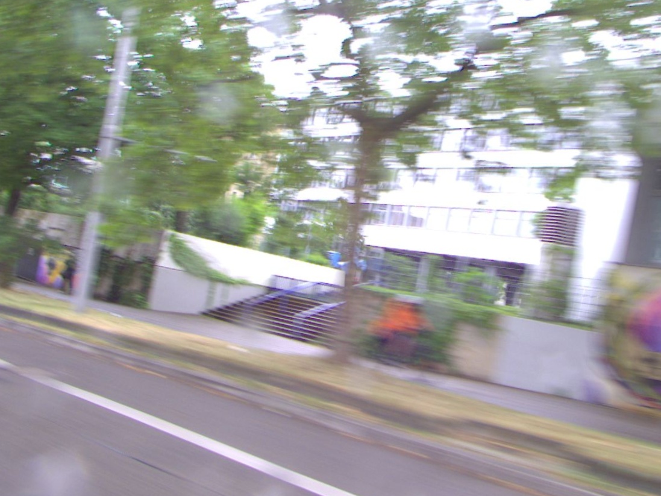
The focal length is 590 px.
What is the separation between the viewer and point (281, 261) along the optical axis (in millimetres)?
29951

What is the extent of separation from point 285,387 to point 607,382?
7.94 m

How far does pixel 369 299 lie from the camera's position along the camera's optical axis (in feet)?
61.4

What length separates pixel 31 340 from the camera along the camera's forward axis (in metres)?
11.2

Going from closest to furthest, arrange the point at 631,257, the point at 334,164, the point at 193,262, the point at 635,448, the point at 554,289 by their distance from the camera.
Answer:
the point at 635,448 → the point at 631,257 → the point at 334,164 → the point at 554,289 → the point at 193,262

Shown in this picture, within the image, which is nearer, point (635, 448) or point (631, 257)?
point (635, 448)

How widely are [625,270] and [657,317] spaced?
124 cm

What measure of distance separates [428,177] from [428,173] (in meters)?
0.08

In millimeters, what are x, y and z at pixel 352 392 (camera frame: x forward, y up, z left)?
(7806, -1853, -292)

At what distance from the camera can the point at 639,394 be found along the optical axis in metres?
11.9

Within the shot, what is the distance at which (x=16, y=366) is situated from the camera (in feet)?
28.4

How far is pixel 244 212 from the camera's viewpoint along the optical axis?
29019 mm

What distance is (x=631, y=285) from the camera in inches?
492

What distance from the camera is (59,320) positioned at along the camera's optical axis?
1295 centimetres

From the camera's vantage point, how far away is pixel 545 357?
1391 centimetres

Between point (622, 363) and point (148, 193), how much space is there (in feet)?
34.0

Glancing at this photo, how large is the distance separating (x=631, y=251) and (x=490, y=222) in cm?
4187

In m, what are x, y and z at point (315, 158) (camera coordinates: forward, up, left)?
(15.42, 2.16, 0.33)

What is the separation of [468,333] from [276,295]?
11374mm

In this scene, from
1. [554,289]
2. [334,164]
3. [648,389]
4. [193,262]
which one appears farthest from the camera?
[193,262]

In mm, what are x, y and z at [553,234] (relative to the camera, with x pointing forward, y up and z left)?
(16996, 409, -6564)

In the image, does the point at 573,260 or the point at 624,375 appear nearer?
the point at 624,375
